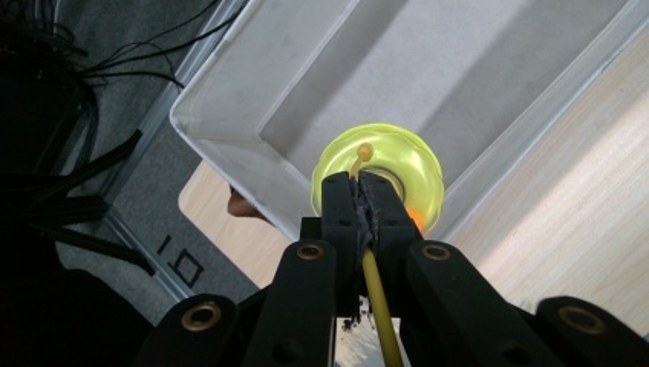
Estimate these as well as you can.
**Question:** How much farther from the camera is point (x=133, y=146) than the thin yellow stem near (x=377, y=300)? (in cm) Just the number.
**Answer:** 128.6

**Question:** what is distance of point (x=110, y=130) to the camera
(in cm) Just the number.
**Answer:** 141.7

**Question:** Compared with point (x=34, y=152), is point (x=305, y=282) closer to the camera? (Y/N)
**Answer:** Y

